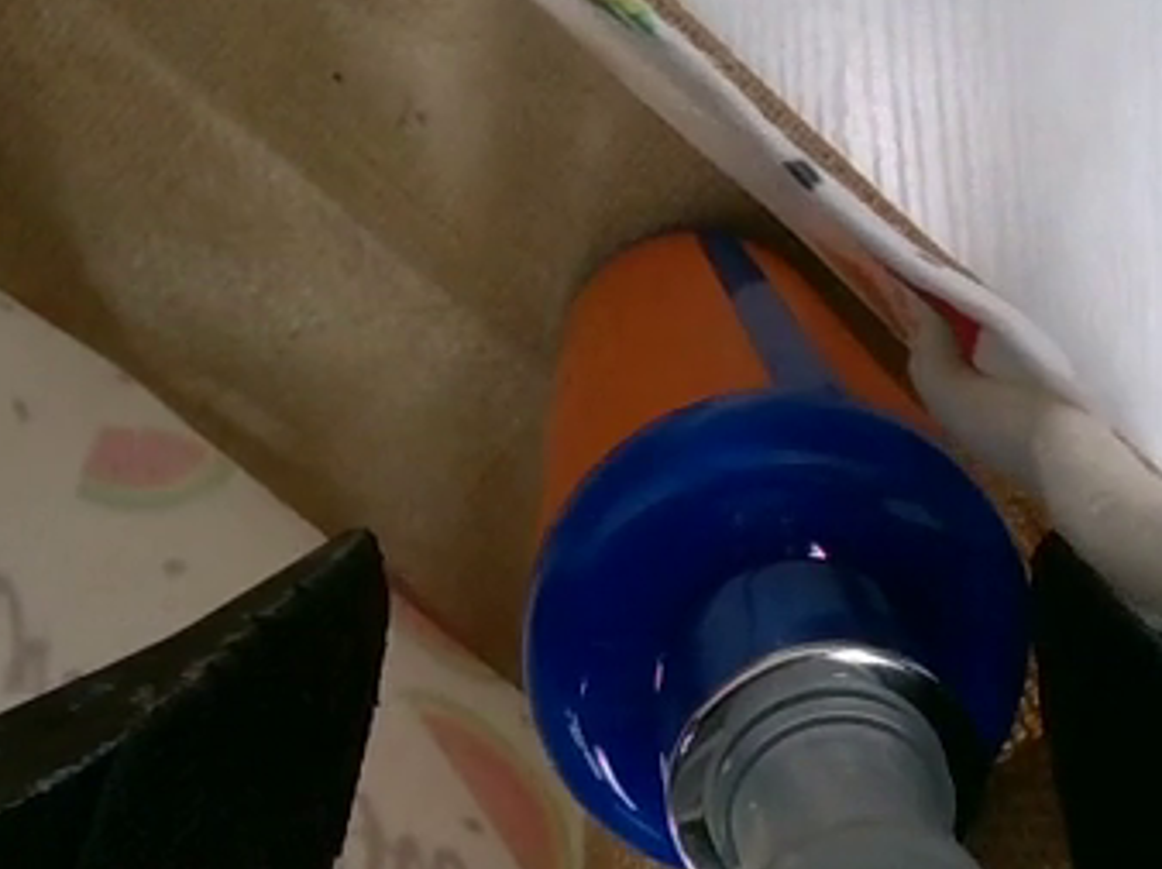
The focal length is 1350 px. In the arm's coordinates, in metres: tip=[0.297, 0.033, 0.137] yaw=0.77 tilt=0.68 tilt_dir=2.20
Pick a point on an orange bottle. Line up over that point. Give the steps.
Orange bottle: at (668, 372)
Spot straight below the gripper: (701, 548)
Error right in the image ≈ -0.002 m
Error up in the image ≈ 0.014 m
Image right, in the arm's axes = (cos(yaw), sin(yaw)) = (cos(0.77), sin(0.77)) = (0.718, 0.696)
Image up, in the arm's axes = (-sin(yaw), cos(yaw)) = (-0.696, 0.718)
Move = error right × image right + error up × image up = -0.002 × (0.718, 0.696) + 0.014 × (-0.696, 0.718) = (-0.011, 0.009) m
Target = tip + move = (0.297, 0.033) + (-0.011, 0.009) = (0.286, 0.042) m
Length of the move = √((-0.011)² + 0.009²) = 0.014 m
Lined up already (within 0.02 m)? 0.014 < 0.02, so yes
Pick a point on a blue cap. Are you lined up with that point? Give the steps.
Blue cap: at (788, 527)
Spot straight below the gripper: (701, 548)
Error right in the image ≈ 0.008 m
Error up in the image ≈ 0.006 m
Image right, in the arm's axes = (cos(yaw), sin(yaw)) = (cos(0.77), sin(0.77)) = (0.718, 0.696)
Image up, in the arm's axes = (-sin(yaw), cos(yaw)) = (-0.696, 0.718)
Move = error right × image right + error up × image up = 0.008 × (0.718, 0.696) + 0.006 × (-0.696, 0.718) = (0.002, 0.010) m
Target = tip + move = (0.297, 0.033) + (0.002, 0.010) = (0.299, 0.043) m
Length of the move = √(0.002² + 0.010²) = 0.010 m
Lined up (within 0.02 m)? 0.010 < 0.02, so yes
